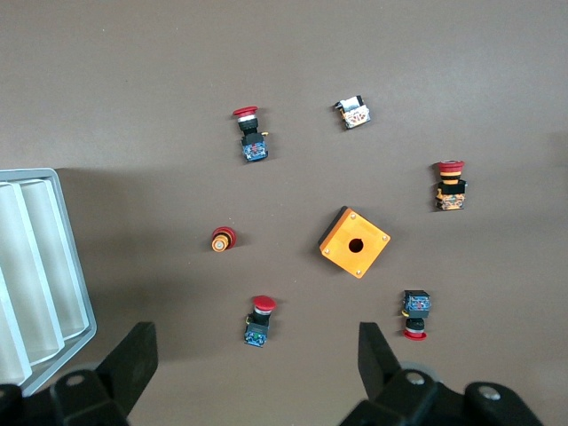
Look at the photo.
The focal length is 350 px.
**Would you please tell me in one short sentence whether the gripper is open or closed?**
The gripper is open.

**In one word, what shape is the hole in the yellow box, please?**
Round

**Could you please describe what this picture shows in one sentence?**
Several small red-topped parts that look like push-button switches lie scattered on a grey-brown surface around a yellow box with a hole in it, with a pale ridged tray at the left and black gripper fingers at the bottom edge.

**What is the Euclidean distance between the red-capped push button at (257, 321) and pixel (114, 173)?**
332mm

